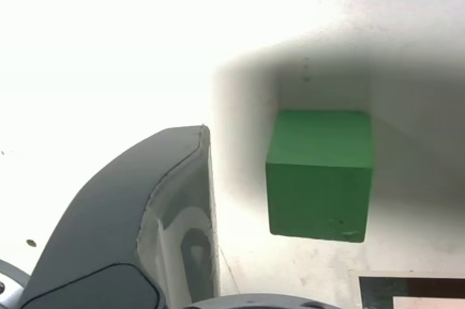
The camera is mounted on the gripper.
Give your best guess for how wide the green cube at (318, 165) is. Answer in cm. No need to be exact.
4 centimeters.
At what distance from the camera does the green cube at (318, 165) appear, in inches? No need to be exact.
6 inches.
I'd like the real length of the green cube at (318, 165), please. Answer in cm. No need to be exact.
5 centimeters.
